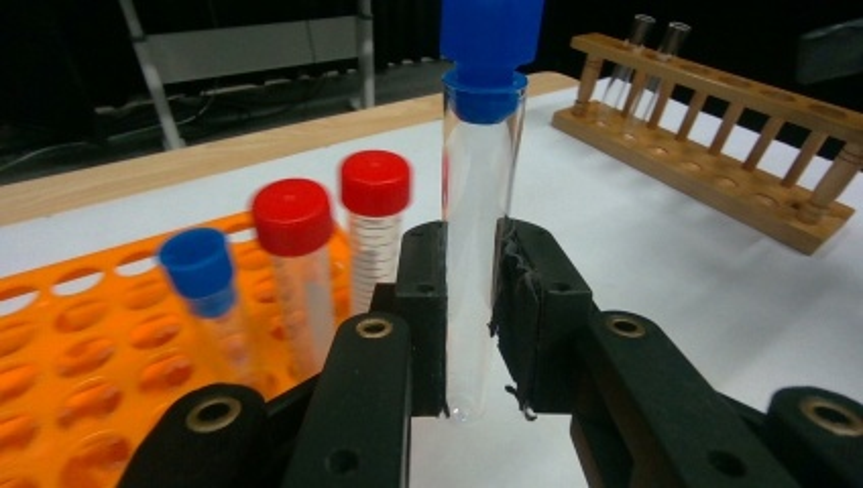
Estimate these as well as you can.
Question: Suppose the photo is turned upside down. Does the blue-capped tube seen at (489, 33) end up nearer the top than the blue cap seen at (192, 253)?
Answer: No

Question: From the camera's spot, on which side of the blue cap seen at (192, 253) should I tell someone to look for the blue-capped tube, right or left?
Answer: Right

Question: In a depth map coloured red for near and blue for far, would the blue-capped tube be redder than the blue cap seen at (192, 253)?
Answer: Yes

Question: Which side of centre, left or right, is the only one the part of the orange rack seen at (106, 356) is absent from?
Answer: Right

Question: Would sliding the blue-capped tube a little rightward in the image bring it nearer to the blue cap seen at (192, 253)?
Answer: No

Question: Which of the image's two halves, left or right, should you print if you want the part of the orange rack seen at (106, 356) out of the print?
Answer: Right

